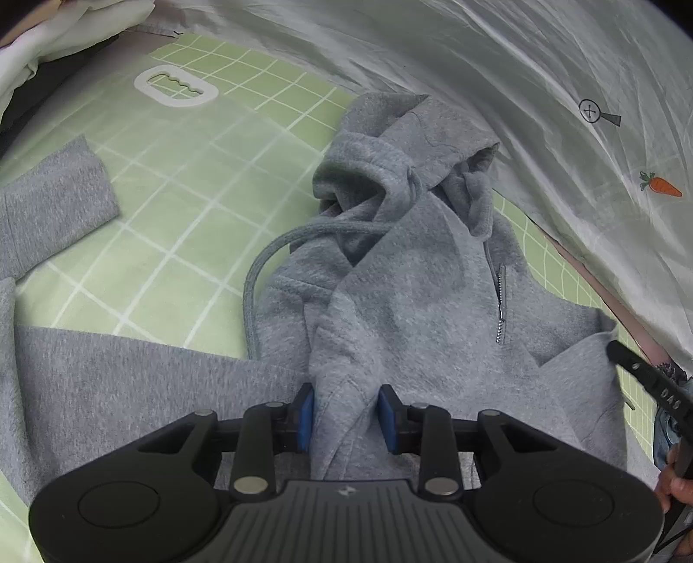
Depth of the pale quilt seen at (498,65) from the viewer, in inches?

8.6 inches, roughly.

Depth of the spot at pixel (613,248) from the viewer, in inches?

12.9 inches, roughly.

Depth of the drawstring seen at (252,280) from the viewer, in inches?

7.0 inches, roughly.

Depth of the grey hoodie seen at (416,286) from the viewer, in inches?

6.3 inches, roughly.

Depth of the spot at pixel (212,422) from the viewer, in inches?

3.5 inches, roughly.

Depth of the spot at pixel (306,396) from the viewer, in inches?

4.9 inches, roughly.

